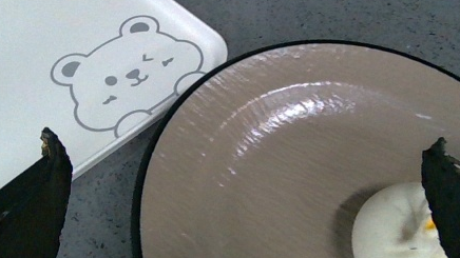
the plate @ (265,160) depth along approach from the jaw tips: 118 millimeters
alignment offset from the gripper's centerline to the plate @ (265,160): 28 millimeters right, 104 millimeters down
